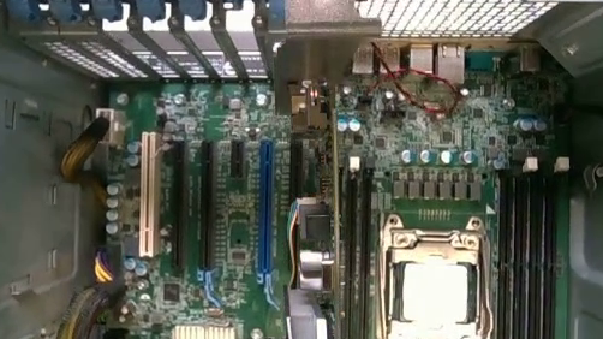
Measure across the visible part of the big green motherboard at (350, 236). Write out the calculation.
Physical size ≈ 31.9 cm
Edge pixels: (105, 230), (568, 243)
Size in the image = √((568 − 105)² + (243 − 230)²) = 463 px
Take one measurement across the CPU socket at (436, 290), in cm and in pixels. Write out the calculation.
Physical size ≈ 7.1 cm
Edge pixels: (382, 288), (488, 292)
Size in the image = √((488 − 382)² + (292 − 288)²) = 106 px
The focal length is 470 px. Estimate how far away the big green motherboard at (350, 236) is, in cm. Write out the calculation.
Distance from the camera = focal length × physical size ÷ size in the image = 470 × 31.9 ÷ 463 = 32.4 cm
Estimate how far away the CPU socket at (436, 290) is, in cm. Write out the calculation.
Distance from the camera = focal length × physical size ÷ size in the image = 470 × 7.1 ÷ 106 = 31.5 cm
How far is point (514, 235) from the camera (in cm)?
32.2
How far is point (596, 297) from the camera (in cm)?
29.1
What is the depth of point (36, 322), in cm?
26.8
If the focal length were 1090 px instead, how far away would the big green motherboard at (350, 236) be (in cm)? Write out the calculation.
Distance from the camera = focal length × physical size ÷ size in the image = 1090 × 31.9 ÷ 463 = 75.1 cm
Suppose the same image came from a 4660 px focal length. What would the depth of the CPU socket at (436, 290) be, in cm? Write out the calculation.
Distance from the camera = focal length × physical size ÷ size in the image = 4660 × 7.1 ÷ 106 = 312.1 cm
